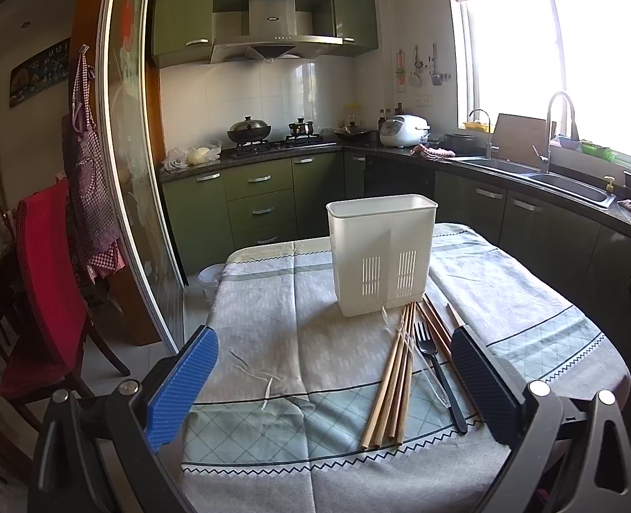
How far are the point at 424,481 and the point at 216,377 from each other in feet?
0.869

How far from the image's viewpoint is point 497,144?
125.2 cm

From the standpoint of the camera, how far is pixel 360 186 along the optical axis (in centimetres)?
184.2

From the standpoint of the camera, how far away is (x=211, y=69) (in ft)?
5.788

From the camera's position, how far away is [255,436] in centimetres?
24.4

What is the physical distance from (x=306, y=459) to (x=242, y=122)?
77.97 inches

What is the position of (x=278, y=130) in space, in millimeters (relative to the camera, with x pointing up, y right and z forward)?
(1054, -324, 2186)

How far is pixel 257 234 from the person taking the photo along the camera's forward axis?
1.937 meters

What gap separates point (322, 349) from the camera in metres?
0.355

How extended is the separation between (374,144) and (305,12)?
1483 millimetres

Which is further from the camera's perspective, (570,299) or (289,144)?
(289,144)

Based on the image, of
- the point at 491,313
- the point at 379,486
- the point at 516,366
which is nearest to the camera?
the point at 379,486

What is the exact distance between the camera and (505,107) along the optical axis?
4.143 ft

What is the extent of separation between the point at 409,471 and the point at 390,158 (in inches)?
59.58

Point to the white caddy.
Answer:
(382, 255)

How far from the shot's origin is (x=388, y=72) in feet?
6.230

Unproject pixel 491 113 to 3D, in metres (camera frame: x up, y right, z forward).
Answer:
(0.917, 1.110, 1.370)

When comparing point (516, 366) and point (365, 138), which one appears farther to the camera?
point (365, 138)
